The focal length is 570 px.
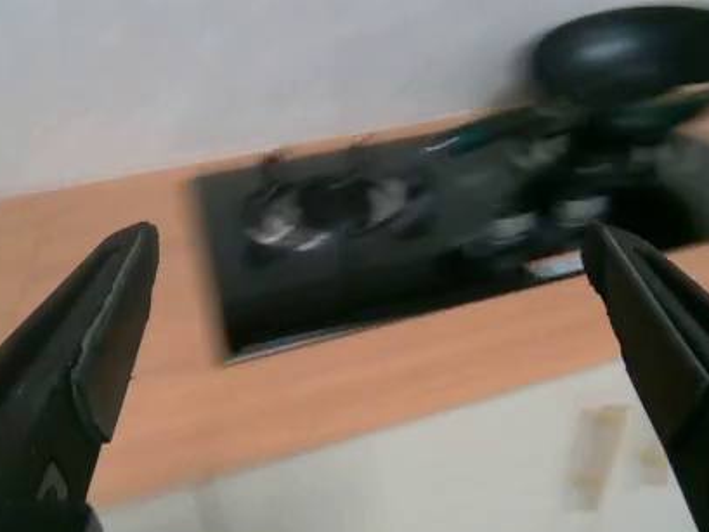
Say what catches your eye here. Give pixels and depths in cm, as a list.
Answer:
- stove (475, 226): 65.8 cm

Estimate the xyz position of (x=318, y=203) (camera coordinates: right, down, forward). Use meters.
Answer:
(-0.045, -0.076, 0.691)

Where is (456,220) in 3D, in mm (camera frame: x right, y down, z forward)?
(118, -53, 669)

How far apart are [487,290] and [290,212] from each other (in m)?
0.255

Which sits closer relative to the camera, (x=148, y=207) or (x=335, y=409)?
(x=335, y=409)

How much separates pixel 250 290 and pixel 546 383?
0.283 m

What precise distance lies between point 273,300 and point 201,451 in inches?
6.73

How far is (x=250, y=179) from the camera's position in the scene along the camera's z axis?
75.5cm

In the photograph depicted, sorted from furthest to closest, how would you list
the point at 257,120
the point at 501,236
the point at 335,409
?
the point at 257,120, the point at 501,236, the point at 335,409

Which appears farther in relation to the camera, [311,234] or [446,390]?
[311,234]

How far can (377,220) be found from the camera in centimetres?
66.7

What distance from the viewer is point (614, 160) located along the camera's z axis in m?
0.718

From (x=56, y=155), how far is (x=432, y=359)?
679 millimetres

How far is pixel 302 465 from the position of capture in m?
0.420

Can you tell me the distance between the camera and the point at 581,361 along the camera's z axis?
0.486 m

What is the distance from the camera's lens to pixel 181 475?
40.1cm

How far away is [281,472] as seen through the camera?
1.364 ft

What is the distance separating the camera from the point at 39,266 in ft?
1.964
